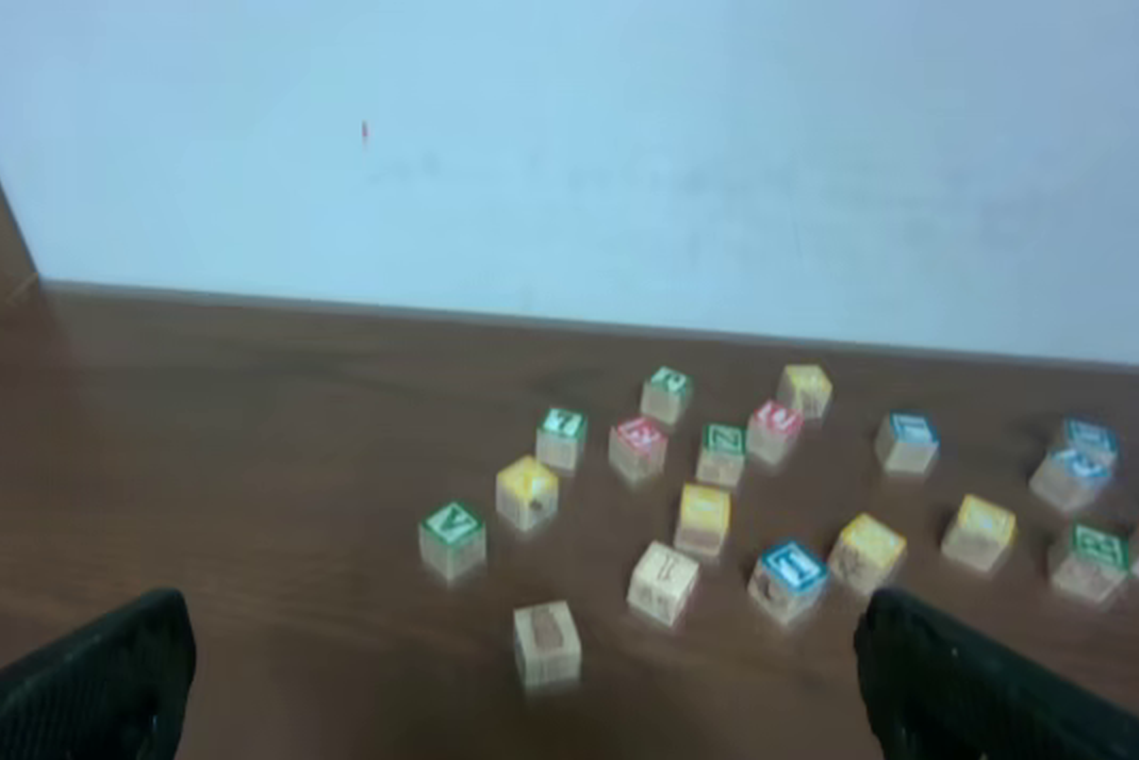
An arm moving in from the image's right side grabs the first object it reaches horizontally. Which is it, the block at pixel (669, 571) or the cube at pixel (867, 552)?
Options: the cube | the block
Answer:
the cube
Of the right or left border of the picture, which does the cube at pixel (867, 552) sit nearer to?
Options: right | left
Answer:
right
